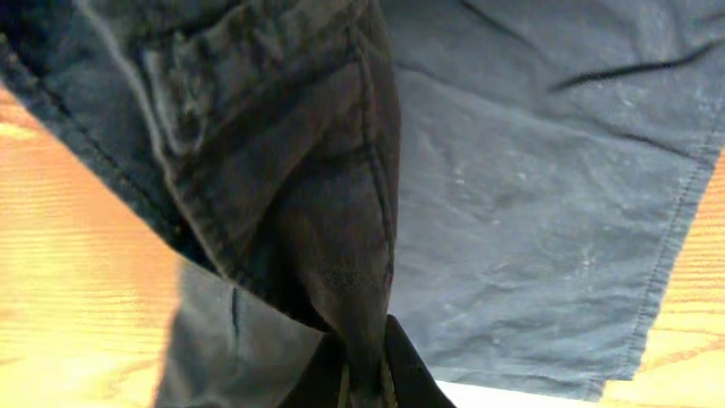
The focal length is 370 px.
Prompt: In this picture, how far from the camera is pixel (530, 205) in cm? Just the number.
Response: 23.9

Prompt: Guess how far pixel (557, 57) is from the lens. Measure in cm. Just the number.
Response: 21.5

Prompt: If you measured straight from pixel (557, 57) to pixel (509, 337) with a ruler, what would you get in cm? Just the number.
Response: 19.0

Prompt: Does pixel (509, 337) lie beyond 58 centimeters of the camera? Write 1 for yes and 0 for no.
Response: 0

